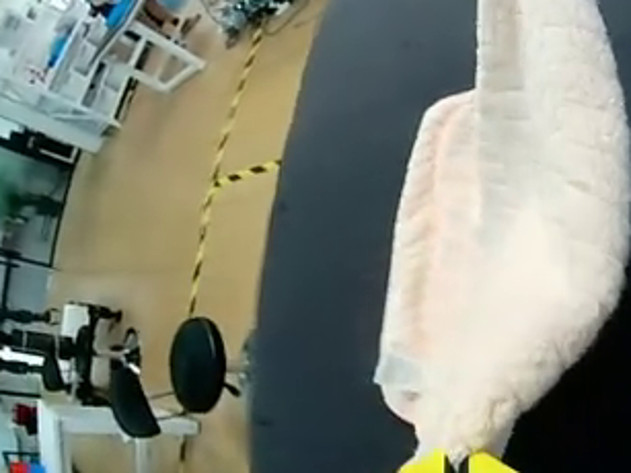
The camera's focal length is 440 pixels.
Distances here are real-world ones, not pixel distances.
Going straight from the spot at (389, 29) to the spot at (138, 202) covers 2611 millimetres.
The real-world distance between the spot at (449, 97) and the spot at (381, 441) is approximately 359 millimetres.
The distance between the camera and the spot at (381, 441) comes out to 389 millimetres.
